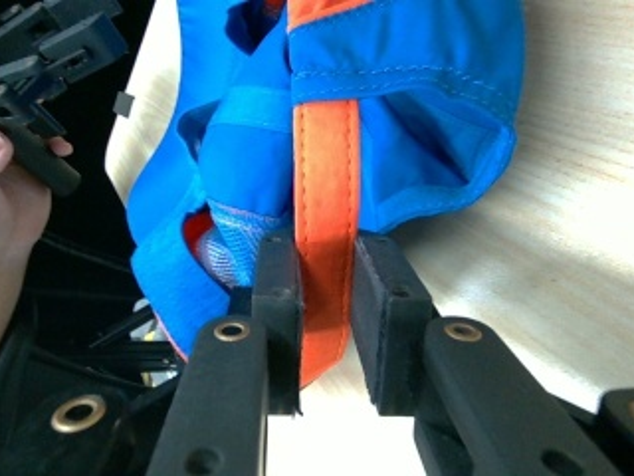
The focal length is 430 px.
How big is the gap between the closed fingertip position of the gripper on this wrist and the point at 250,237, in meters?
0.04

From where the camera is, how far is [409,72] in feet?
0.28

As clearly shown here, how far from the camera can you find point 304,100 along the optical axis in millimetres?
88

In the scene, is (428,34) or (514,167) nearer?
(428,34)

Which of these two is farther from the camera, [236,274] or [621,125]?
[236,274]

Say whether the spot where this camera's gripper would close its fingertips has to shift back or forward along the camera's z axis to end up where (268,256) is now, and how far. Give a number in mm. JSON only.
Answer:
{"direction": "back", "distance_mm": 20}

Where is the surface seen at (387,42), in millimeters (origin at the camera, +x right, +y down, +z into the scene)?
(14, -39, 86)

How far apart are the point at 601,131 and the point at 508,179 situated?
0.02m

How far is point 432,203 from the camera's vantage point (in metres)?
0.10

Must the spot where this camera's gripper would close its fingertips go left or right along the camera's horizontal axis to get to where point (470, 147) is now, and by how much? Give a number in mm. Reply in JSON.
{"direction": "right", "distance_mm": 32}

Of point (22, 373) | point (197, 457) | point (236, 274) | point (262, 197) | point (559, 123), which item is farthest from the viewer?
point (22, 373)

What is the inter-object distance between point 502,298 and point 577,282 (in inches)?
0.71

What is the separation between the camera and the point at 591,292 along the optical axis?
4.06 inches

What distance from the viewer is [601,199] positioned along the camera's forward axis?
4.13 inches

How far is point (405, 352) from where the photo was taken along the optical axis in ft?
0.25

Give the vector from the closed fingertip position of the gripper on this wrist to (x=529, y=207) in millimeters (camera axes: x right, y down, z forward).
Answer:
(55, -14, 3)

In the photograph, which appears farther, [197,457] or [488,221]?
[488,221]

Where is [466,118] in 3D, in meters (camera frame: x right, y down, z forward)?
(0.031, -0.025, 0.092)

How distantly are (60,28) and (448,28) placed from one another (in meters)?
0.27

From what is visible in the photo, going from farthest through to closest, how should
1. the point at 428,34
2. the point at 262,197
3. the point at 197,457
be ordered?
the point at 262,197 > the point at 428,34 > the point at 197,457

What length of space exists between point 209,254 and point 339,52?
0.11 m

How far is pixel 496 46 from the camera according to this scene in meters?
0.09

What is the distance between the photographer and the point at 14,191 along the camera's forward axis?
0.29 m

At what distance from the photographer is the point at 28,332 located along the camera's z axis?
0.36 metres

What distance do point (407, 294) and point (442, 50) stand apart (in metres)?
0.05

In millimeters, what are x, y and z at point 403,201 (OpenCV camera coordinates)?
(19, -8, 98)

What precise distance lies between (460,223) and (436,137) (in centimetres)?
4.1
